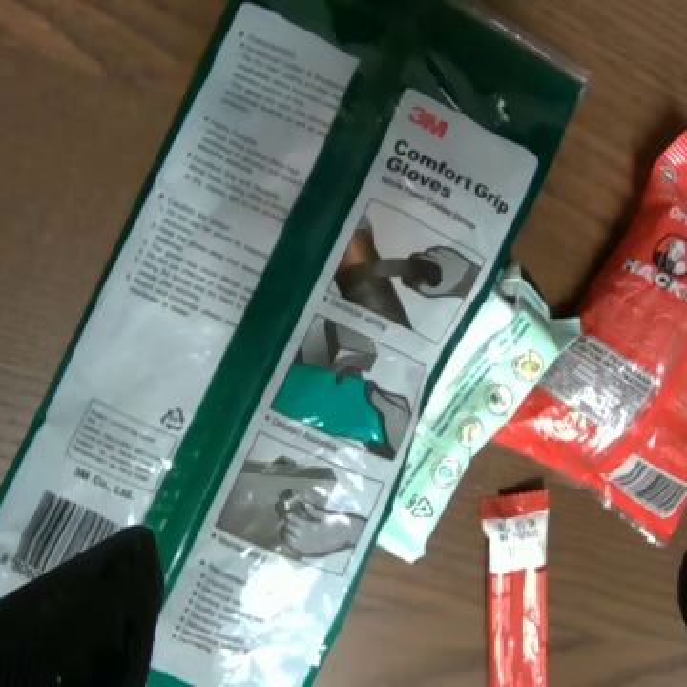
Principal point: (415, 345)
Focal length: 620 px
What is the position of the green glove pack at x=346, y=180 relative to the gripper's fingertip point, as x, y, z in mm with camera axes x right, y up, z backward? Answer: (-25, 95, -136)
